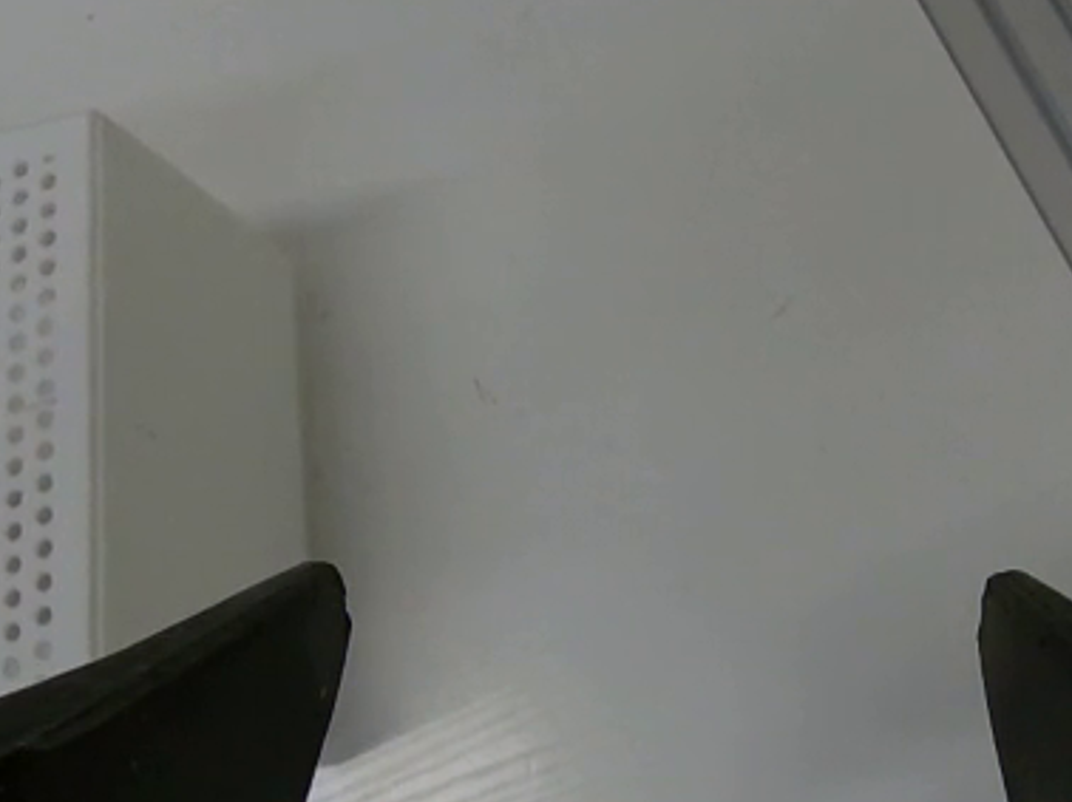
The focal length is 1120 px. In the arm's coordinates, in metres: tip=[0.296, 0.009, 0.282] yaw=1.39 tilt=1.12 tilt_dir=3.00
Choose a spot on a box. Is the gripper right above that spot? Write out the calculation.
Box: pixel (21, 401)
Where the gripper would land: (736, 684)
Error right in the picture ~ -0.196 m
Error up in the picture ~ 0.070 m
Picture right, in the arm's axes = (cos(yaw), sin(yaw)) = (cos(1.39), sin(1.39)) = (0.180, 0.984)
Picture up, in the arm's axes = (-sin(yaw), cos(yaw)) = (-0.984, 0.180)
Move = error right * picture right + error up * picture up = -0.196 * (0.180, 0.984) + 0.070 * (-0.984, 0.180) = (-0.104, -0.180) m
New position = tip + move = (0.296, 0.009) + (-0.104, -0.180) = (0.192, -0.171) m
Length of the move = sqrt((-0.104)**2 + (-0.180)**2) = 0.208 m
Lined up (within 0.02 m)? 0.208 >= 0.02, so no
